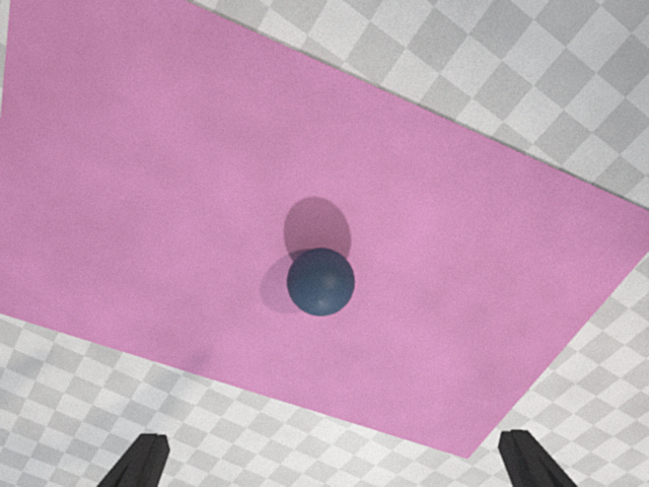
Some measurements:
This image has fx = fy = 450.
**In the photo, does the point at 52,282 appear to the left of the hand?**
yes

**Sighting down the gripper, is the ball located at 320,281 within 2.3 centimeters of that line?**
no

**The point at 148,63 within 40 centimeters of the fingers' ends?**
yes

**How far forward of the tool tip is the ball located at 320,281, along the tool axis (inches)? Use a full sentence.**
The along-axis distance from the fingertips to the ball located at 320,281 works out to 4.7 inches.

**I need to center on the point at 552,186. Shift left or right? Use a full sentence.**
To reach the point at 552,186, the hand has to go right.

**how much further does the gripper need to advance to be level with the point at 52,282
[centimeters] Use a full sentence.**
The gripper's remaining advance to be level with the point at 52,282 is 15.5 centimeters.

